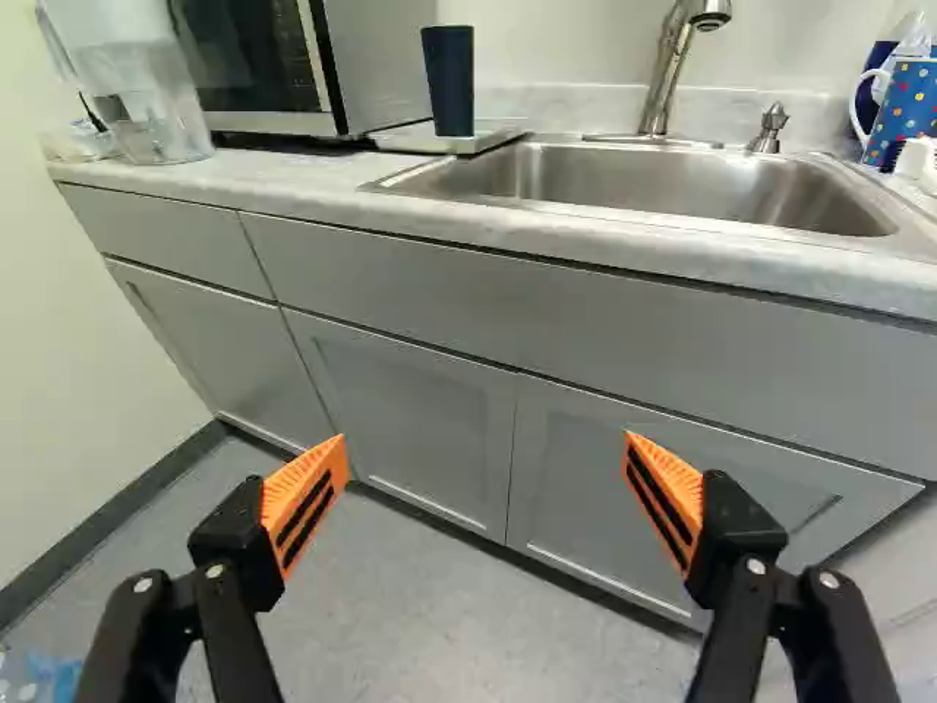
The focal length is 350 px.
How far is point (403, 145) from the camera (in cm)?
63.2
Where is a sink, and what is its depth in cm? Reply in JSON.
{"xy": [682, 186], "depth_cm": 66.7}
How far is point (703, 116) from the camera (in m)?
0.692
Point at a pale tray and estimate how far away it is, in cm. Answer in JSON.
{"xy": [495, 136], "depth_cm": 63.3}
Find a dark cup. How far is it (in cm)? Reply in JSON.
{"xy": [450, 78], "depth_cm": 58.6}
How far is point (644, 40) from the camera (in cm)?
68.1
